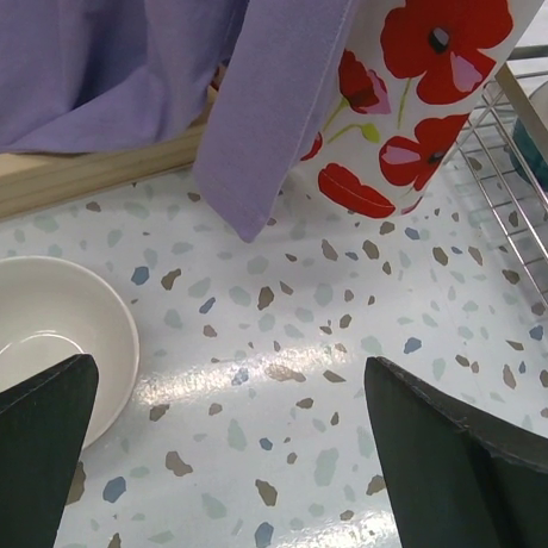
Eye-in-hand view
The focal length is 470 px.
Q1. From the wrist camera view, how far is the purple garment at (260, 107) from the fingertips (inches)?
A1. 4.3

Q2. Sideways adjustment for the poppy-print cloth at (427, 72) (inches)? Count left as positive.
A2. -3.6

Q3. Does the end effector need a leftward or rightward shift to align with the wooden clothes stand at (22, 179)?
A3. left

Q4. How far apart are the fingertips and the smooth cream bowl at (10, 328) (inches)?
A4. 8.2

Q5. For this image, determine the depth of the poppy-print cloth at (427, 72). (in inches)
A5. 8.7

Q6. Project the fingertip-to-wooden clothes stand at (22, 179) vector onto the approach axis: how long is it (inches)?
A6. 6.7

